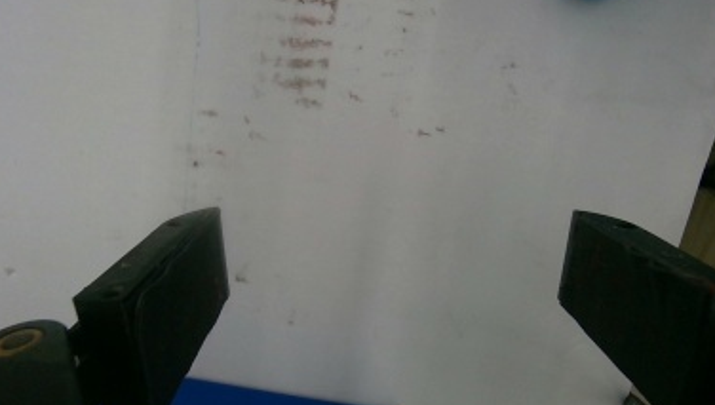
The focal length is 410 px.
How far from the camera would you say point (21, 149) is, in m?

0.251

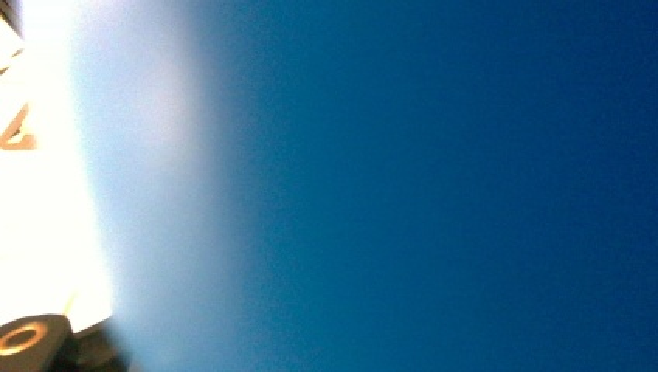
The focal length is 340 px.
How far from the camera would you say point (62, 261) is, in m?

0.320

